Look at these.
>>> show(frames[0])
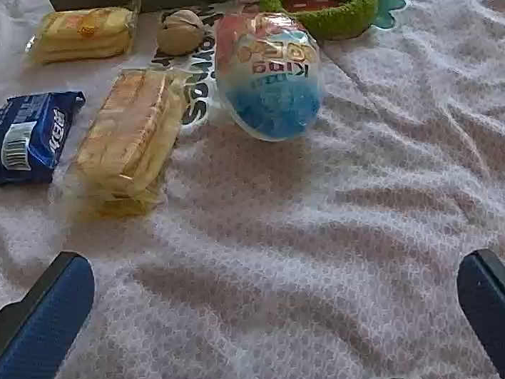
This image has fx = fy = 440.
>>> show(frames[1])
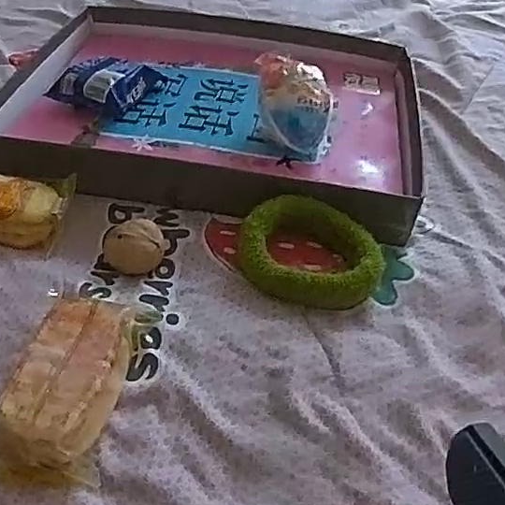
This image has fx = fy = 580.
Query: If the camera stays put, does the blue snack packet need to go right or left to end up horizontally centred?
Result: Right
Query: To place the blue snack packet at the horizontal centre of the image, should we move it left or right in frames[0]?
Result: Right
